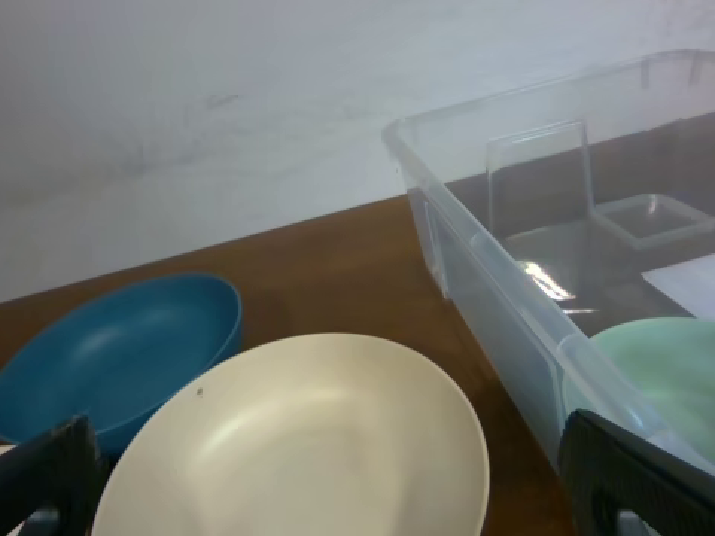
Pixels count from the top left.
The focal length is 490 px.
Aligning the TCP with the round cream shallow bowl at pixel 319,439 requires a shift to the left.
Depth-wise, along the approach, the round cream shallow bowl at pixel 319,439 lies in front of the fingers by 16.1 centimetres.
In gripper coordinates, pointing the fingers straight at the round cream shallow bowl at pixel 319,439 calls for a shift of 1.0 centimetres to the left and 16.5 centimetres down.
